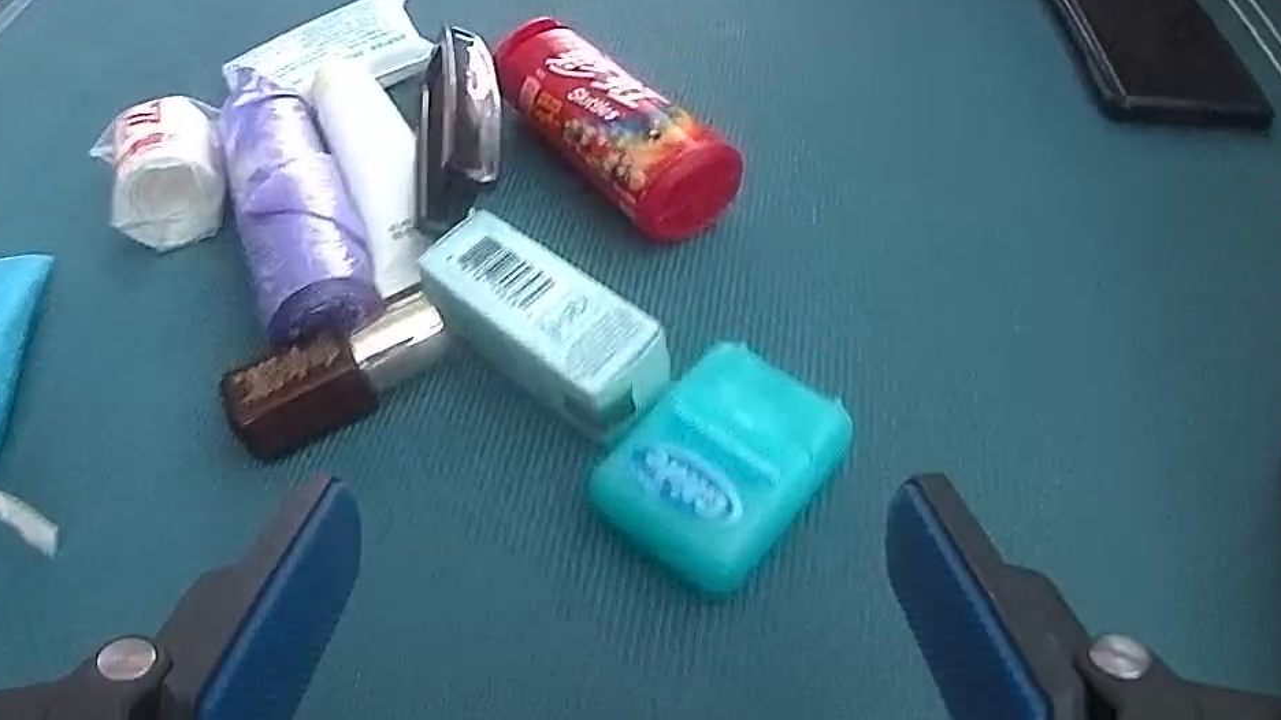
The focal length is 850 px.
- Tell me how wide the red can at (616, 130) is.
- Somewhere near 33 mm.
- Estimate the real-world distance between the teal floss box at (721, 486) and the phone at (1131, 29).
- About 253 mm, straight-line.
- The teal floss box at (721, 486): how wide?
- 51 mm
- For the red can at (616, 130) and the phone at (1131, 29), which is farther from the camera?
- It would be the phone.
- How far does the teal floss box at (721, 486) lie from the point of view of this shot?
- Roughly 169 mm.
